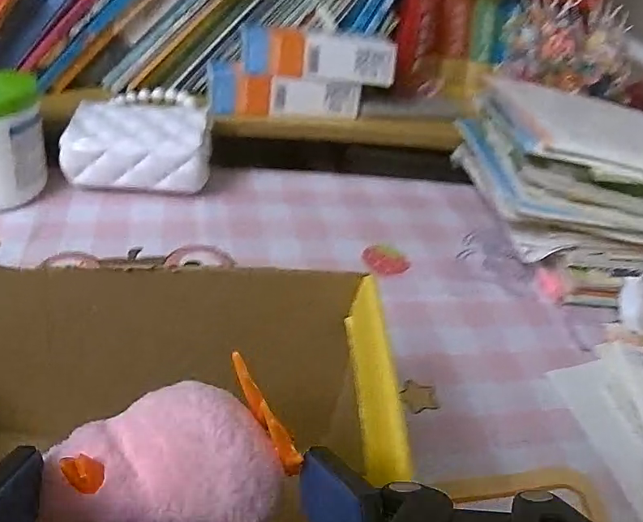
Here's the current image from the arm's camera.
camera distance: the open cardboard box located at [102, 303] less than the pink plush located at [157, 489]? Return JSON.
=> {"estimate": false}
camera distance: the surface at [397, 107] less than the pink table located at [473, 261]? Return JSON.
=> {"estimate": false}
camera distance: the surface at [64, 298] less than the surface at [210, 46]? Return JSON.
=> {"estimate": true}
camera distance: the surface at [77, 305] less than the surface at [597, 299]? Return JSON.
=> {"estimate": true}
camera distance: the surface at [306, 64] less than the surface at [365, 346]? Return JSON.
=> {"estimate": false}
Compute the norm of the vector from the open cardboard box located at [102, 303] to the pink table located at [473, 261]. In centimetres, please. Return JSON.
=> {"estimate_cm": 33.5}
